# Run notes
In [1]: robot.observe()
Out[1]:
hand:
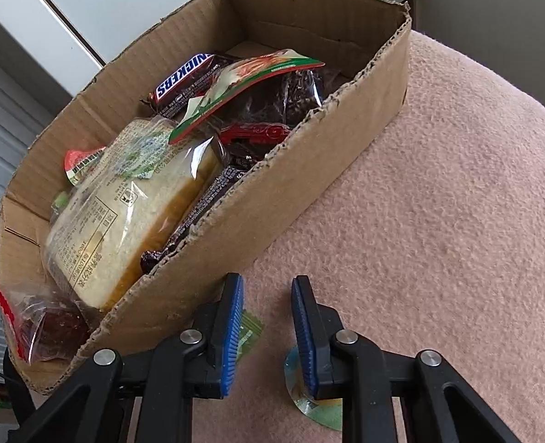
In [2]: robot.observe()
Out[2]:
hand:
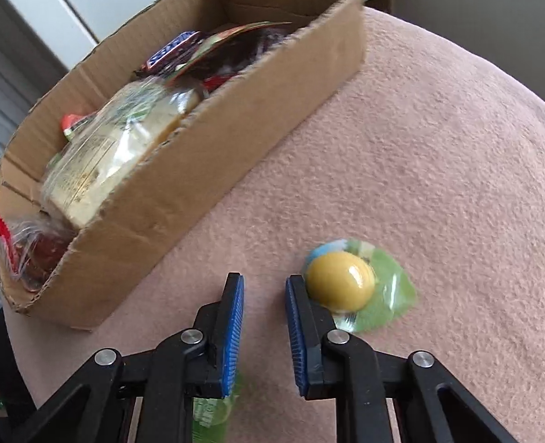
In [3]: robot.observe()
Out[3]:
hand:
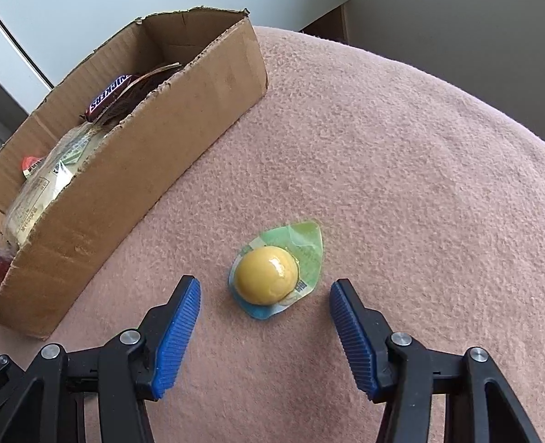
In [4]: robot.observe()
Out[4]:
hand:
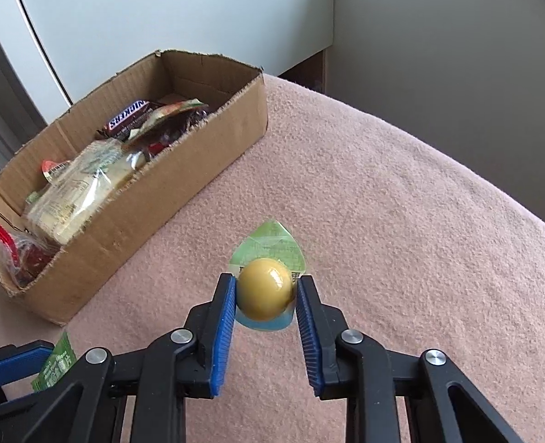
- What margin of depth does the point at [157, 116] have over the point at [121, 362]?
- around 140 mm
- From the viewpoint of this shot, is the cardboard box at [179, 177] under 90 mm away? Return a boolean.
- false
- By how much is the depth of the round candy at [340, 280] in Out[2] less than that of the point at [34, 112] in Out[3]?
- 71 mm
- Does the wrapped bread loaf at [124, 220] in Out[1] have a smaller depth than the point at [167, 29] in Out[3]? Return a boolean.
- true
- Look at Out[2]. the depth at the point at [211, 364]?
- around 69 mm
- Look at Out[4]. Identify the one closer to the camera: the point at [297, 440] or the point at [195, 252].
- the point at [297, 440]
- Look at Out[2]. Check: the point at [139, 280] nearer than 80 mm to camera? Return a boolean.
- false
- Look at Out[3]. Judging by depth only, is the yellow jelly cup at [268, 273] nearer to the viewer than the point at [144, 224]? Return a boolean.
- true
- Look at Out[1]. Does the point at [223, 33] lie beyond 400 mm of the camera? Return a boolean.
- false
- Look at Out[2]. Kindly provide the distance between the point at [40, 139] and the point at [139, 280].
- around 160 mm
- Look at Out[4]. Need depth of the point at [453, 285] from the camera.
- around 162 mm
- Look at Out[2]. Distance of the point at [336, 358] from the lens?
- around 72 mm
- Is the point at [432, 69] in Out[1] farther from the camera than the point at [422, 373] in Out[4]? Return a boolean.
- true
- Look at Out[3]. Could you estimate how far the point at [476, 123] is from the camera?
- around 140 mm
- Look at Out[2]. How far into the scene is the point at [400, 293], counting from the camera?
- around 112 mm
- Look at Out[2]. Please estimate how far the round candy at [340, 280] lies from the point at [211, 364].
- around 59 mm
